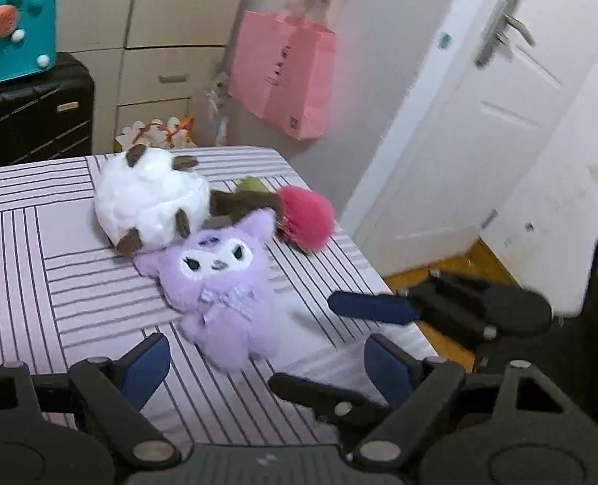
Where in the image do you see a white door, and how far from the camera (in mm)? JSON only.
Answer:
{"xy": [493, 86], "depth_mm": 813}

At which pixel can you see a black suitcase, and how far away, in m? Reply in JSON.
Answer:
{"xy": [23, 117], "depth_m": 0.593}

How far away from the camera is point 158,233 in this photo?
0.228 metres

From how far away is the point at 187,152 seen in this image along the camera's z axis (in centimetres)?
37.7

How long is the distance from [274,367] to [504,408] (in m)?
0.192

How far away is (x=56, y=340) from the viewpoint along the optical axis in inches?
7.70

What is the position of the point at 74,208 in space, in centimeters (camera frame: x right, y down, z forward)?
(-17.8, -2.8, 27.0)

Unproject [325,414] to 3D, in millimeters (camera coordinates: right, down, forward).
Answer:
(13, 78, 164)

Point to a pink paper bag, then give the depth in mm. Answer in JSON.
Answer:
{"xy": [286, 76], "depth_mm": 823}

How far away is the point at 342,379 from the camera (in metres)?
0.257

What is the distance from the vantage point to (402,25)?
65.2cm

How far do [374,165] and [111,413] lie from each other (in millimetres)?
796

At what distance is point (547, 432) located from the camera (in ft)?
0.185

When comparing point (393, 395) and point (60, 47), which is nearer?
point (393, 395)

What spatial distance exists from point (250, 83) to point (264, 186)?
0.715 meters

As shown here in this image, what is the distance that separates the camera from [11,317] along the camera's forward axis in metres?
0.191

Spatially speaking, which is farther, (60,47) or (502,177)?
(502,177)

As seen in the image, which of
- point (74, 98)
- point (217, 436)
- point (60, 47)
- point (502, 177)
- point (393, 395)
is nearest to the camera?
point (393, 395)

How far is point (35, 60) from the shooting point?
562 mm

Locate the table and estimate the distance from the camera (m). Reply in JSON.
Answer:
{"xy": [17, 262], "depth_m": 0.218}

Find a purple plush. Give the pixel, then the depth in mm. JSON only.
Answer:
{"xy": [220, 287], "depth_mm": 232}

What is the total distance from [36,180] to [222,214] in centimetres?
17.1

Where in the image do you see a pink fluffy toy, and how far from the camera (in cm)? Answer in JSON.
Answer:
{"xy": [307, 215], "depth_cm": 32.1}
